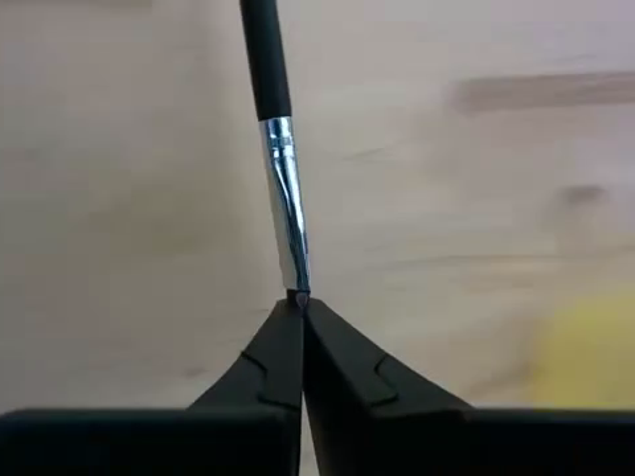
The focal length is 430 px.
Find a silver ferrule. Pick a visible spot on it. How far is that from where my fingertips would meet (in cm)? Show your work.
Where the fingertips would meet: at (301, 317), depth ~ 11.0 cm
Silver ferrule: at (277, 127), depth ~ 9.5 cm
Ahead = object depth - fingertip depth = 9.5 - 11.0 = -1.5 cm
Right of the fingertips ~ -0.7 cm
Down from the fingertips ~ -4.4 cm
Distance = sqrt(ahead**2 + right**2 + down**2) = sqrt((-1.5)**2 + (-0.7)**2 + (-4.4)**2) = 4.7 cm
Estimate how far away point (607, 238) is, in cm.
18.0
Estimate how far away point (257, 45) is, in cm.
9.2
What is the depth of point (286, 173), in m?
0.097
